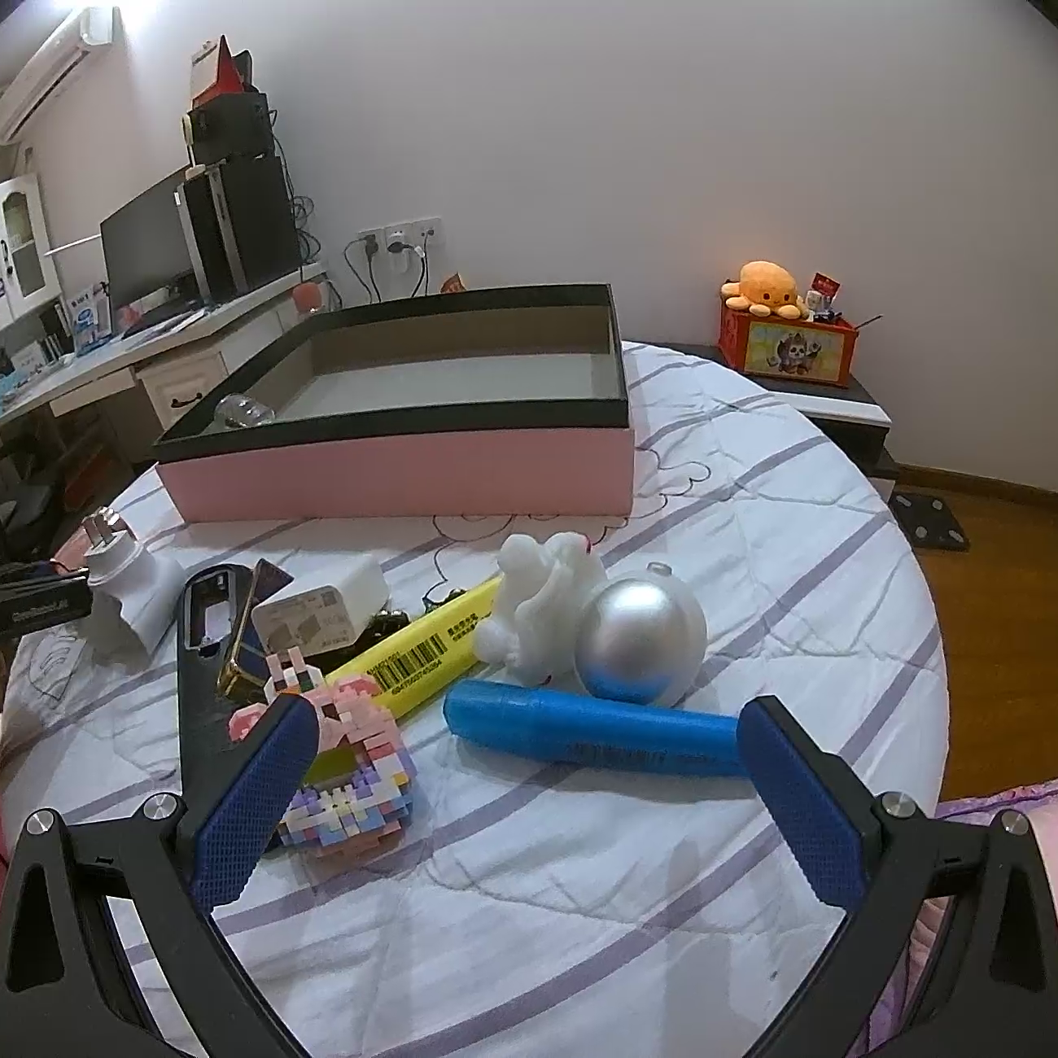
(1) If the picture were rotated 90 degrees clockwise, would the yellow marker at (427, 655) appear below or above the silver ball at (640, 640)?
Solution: above
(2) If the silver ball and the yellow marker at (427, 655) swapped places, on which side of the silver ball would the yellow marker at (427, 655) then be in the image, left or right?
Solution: right
